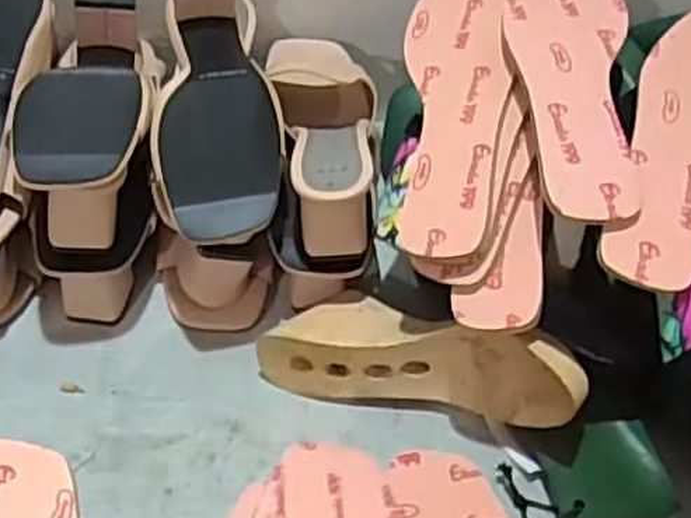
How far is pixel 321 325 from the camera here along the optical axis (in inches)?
25.16

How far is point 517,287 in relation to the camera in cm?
56.2

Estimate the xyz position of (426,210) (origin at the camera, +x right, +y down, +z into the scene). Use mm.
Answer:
(53, -32, 579)

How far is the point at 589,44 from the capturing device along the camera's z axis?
1.960ft

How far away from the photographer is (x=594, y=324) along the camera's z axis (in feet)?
1.992

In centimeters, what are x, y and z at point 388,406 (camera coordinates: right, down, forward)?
(3.2, 11.1, 66.0)

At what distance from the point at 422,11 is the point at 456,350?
0.256 m

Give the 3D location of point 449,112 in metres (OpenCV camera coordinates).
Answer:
(0.071, -0.101, 0.608)

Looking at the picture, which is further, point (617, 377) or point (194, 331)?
point (194, 331)

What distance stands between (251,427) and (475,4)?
1.156 feet

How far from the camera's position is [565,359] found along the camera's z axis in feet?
1.859

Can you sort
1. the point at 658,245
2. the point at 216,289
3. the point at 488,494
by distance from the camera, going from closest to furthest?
the point at 658,245 → the point at 488,494 → the point at 216,289

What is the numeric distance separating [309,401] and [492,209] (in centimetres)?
20.6

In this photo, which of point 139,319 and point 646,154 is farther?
point 139,319

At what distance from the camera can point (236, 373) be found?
672 millimetres

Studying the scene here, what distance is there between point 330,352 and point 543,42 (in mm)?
259

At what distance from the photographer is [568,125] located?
55.5 centimetres

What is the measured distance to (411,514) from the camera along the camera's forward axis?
0.573 metres

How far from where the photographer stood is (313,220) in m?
0.623

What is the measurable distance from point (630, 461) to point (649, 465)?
0.49 inches

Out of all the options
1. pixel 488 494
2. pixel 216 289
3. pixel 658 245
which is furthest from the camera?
pixel 216 289

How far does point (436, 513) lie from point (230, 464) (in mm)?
150

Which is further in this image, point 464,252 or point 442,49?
point 442,49
